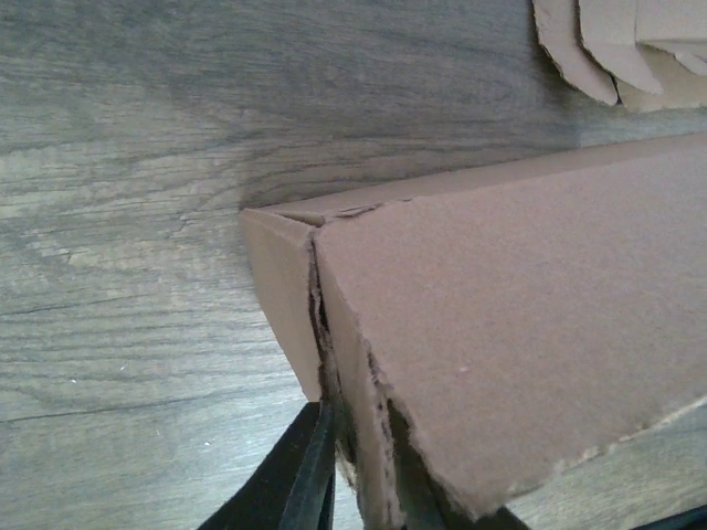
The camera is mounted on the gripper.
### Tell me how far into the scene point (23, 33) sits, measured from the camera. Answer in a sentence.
Looking through the camera, point (23, 33) is about 21.8 centimeters away.

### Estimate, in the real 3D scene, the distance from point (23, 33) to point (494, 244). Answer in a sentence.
Taking depth into account, point (23, 33) and point (494, 244) are 26.2 centimeters apart.

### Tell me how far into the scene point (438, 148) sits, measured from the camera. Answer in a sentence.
Point (438, 148) appears at a camera distance of 29.5 centimeters.

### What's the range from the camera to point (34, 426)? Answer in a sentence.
Point (34, 426) sits 23.4 centimeters from the camera.

